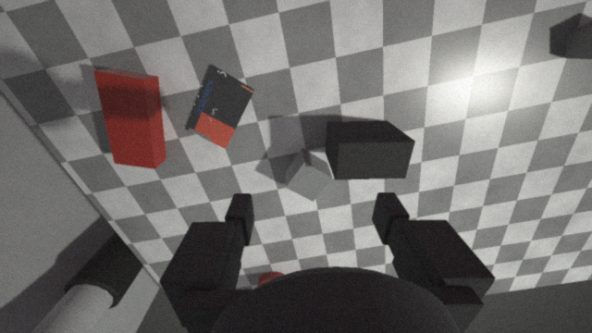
Estimate how far from the lens the box @ (367, 150) is. 21.8 cm.
Next: pixel (430, 39) or pixel (169, 191), which is closer to the camera? Pixel (430, 39).
Pixel (105, 329) or the card @ (218, 106): which one is nearer the camera? The card @ (218, 106).
Pixel (532, 184) nearer to the lens than the block @ (307, 175)? Write 1 for yes and 0 for no. 0
Is pixel (171, 16) located more distant from the camera compared to pixel (462, 87)? Write 1 for yes and 0 for no. 0
